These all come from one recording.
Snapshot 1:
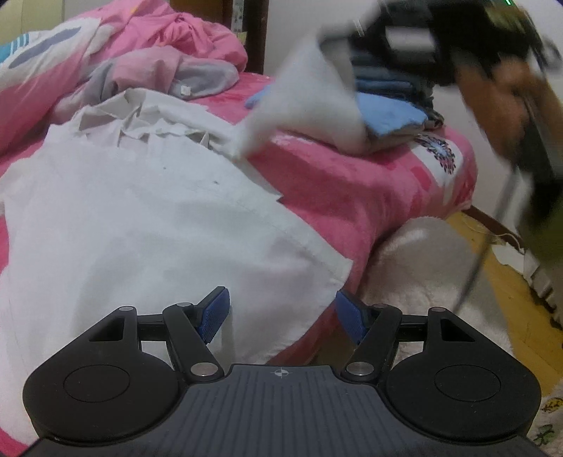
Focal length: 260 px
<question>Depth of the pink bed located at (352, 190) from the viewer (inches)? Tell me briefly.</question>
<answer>Roughly 10.2in from the viewpoint.</answer>
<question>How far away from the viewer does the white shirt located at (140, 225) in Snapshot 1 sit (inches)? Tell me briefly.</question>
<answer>Looks like 7.3in.</answer>
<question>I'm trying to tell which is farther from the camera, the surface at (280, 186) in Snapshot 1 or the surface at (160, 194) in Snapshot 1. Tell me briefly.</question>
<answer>The surface at (280, 186) in Snapshot 1 lies farther out.</answer>
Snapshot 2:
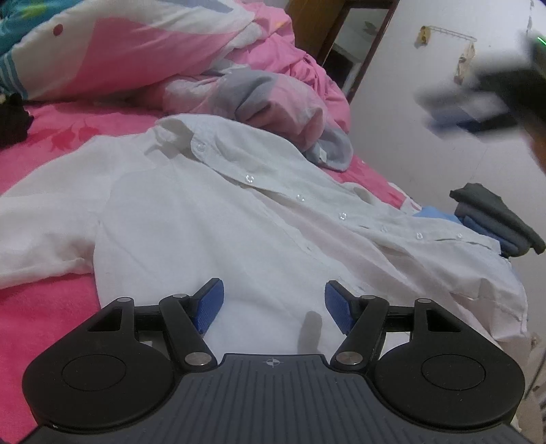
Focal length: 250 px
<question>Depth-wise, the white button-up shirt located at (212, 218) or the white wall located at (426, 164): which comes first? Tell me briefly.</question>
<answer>The white button-up shirt is closer to the camera.</answer>
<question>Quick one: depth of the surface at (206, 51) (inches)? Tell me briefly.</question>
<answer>About 15.5in from the camera.</answer>
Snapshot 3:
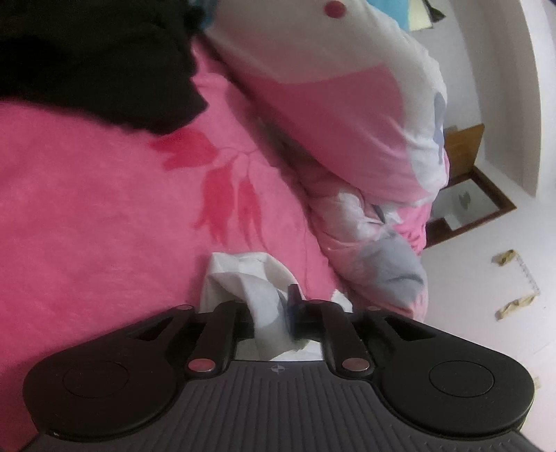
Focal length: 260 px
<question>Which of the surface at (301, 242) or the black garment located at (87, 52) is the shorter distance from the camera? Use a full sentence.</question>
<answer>It looks like the black garment located at (87, 52) is nearer.</answer>
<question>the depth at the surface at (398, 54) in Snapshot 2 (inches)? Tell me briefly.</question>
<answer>It's roughly 56.9in from the lens.</answer>
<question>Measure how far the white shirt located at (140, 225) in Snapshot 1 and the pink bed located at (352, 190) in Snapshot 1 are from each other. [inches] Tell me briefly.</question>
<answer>Around 7.9in.</answer>
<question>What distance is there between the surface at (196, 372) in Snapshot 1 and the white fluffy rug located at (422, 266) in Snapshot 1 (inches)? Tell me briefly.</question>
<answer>Estimated: 9.1in.</answer>
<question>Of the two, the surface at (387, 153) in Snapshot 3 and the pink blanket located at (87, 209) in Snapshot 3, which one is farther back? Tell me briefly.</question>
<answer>I'd go with the surface at (387, 153) in Snapshot 3.</answer>
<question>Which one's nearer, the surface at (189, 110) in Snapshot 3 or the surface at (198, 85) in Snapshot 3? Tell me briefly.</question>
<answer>Should be the surface at (189, 110) in Snapshot 3.</answer>
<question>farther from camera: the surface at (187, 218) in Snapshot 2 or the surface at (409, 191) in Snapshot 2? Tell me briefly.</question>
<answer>The surface at (409, 191) in Snapshot 2 is more distant.</answer>
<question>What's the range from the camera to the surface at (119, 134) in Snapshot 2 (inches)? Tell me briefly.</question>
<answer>The depth is 11.7in.</answer>
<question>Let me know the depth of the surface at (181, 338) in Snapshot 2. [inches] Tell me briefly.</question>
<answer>It's roughly 2.7in from the lens.</answer>
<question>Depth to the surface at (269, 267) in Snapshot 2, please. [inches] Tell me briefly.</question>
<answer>I'd say 6.8in.</answer>
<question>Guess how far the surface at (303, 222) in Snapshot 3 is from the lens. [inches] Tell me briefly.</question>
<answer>13.6in.</answer>
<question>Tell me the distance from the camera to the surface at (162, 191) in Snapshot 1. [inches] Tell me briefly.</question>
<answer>Depth: 8.5in.</answer>
